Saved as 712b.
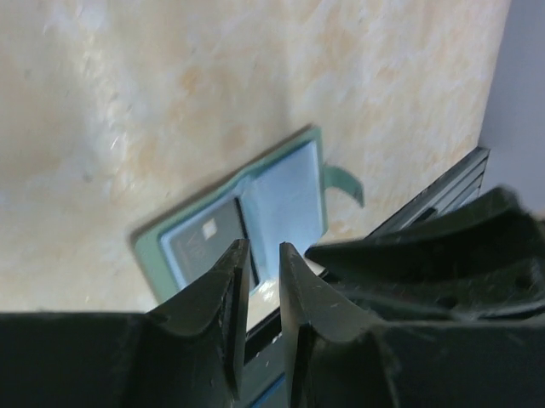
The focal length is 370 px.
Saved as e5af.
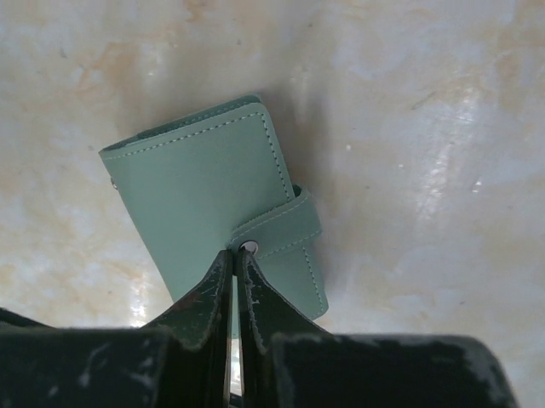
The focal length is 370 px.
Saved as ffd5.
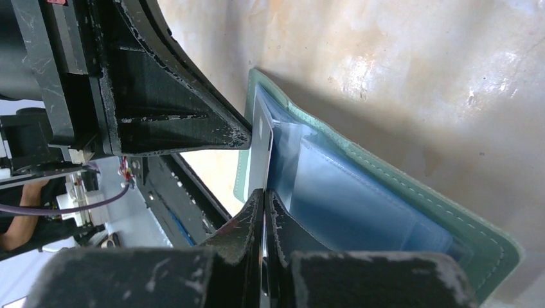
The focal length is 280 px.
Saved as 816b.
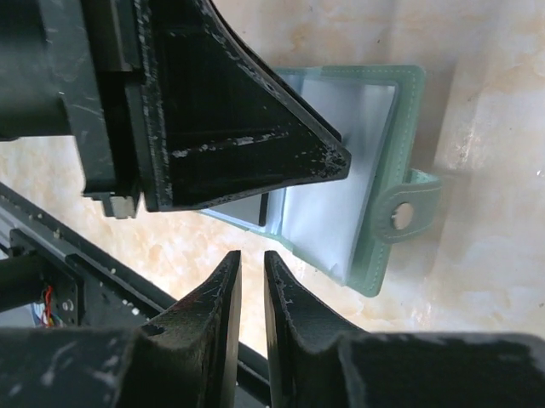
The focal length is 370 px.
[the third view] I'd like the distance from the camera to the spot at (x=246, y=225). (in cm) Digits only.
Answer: 9.3
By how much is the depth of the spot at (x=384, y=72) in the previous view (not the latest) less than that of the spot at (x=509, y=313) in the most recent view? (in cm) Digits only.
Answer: 4.6
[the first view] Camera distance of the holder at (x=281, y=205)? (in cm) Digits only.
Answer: 27.0
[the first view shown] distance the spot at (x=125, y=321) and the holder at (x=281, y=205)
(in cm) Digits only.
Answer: 23.1
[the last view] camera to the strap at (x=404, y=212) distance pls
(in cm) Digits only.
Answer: 15.7
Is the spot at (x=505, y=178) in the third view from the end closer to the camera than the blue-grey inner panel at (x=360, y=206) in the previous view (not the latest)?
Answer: No
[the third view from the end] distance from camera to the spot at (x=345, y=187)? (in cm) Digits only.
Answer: 16.5
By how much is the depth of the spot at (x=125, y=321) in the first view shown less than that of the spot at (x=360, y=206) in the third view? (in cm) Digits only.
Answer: 8.6
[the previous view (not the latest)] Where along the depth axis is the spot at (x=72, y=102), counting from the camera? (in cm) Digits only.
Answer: 13.6
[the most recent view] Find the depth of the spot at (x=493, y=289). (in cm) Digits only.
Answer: 16.6
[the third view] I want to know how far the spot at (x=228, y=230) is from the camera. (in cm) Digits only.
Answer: 8.8
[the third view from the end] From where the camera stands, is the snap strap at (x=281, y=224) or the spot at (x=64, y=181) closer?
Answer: snap strap at (x=281, y=224)
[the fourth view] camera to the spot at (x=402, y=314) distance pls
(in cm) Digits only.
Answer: 19.3
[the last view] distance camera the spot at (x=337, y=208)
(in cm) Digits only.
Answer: 17.6
